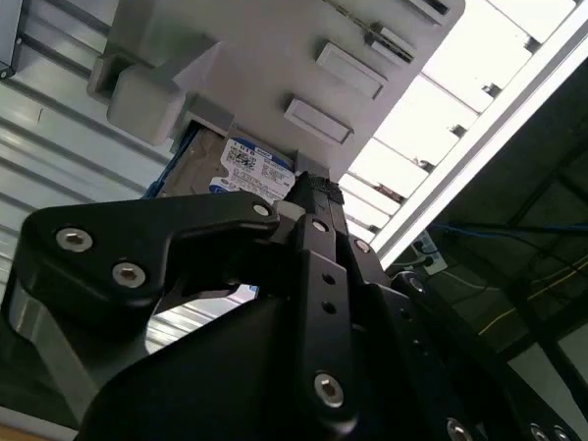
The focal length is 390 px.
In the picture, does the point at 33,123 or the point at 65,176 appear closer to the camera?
the point at 33,123

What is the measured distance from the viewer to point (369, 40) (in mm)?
280

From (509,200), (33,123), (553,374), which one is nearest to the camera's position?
(33,123)

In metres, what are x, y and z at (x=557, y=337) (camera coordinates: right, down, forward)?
(1.011, 0.449, 1.490)

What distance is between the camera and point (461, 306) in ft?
5.128

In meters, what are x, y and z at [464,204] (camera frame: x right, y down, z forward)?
(0.569, -0.052, 1.300)

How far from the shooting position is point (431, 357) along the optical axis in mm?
83

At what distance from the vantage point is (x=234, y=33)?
0.949ft

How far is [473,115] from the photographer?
0.329 metres

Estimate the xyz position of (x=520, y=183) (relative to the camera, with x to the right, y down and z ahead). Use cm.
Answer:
(73.0, -12.0, 125.3)

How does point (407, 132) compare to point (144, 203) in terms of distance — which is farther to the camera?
point (407, 132)

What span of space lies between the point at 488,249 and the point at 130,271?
151.7 centimetres

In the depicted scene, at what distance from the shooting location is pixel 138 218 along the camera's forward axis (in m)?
0.083

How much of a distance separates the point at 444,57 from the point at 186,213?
286mm

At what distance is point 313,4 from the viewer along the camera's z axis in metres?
0.278

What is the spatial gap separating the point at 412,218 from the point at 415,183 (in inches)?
1.56

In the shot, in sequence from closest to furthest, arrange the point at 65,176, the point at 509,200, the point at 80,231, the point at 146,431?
the point at 146,431 → the point at 80,231 → the point at 65,176 → the point at 509,200

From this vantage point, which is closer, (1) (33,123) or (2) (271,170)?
(2) (271,170)

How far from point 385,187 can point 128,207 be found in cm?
31.3

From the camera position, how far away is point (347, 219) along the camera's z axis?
389 mm

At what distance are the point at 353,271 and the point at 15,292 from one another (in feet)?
0.266

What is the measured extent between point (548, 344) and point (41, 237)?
1.547 metres

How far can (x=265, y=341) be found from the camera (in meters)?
0.077
